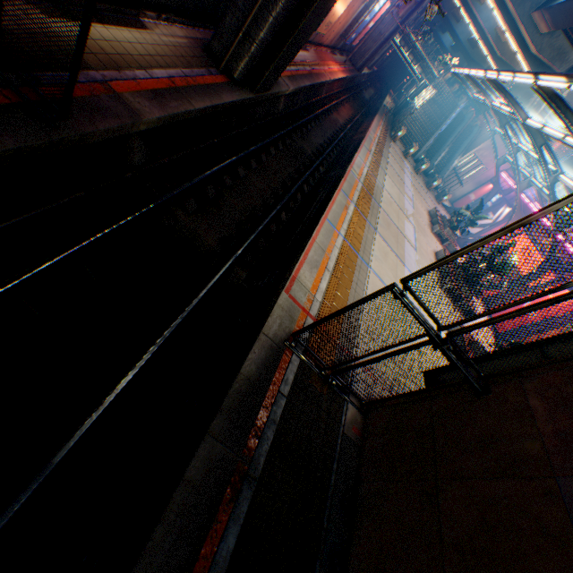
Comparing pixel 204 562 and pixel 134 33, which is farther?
pixel 134 33

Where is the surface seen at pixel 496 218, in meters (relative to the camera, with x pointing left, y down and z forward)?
(-20.68, -6.75, 28.22)

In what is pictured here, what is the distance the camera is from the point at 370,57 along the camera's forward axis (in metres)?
33.2

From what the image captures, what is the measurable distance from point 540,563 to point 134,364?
5647 millimetres

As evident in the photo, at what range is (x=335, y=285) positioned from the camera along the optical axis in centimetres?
810

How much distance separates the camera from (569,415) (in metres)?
3.84

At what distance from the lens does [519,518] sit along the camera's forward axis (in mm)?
3479

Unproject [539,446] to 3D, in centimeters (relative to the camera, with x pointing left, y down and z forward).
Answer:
(-339, 214, 384)

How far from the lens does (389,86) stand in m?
78.9

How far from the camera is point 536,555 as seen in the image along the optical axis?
318 cm

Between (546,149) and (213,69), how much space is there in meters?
17.1

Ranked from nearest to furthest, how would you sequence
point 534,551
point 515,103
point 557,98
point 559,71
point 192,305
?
1. point 534,551
2. point 192,305
3. point 557,98
4. point 515,103
5. point 559,71

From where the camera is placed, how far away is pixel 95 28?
609cm

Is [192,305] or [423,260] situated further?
[423,260]

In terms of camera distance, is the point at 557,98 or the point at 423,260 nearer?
the point at 557,98

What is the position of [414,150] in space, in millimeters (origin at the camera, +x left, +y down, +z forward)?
(-12309, -13086, 27641)

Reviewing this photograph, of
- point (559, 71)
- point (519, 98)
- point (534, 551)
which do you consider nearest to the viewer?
point (534, 551)

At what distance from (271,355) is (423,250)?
14705 mm

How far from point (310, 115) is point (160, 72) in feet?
38.1

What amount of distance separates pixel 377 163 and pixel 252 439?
1916cm

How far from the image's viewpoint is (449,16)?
173 ft

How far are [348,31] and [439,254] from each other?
2374 centimetres

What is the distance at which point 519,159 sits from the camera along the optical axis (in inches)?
1297
